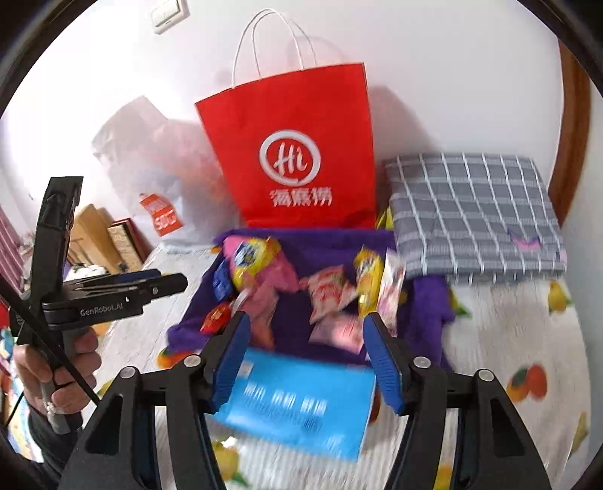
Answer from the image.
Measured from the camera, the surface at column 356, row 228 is 36.0 centimetres away.
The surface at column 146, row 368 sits 27.4 centimetres from the camera.
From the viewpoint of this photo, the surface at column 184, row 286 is 19.1 centimetres away.
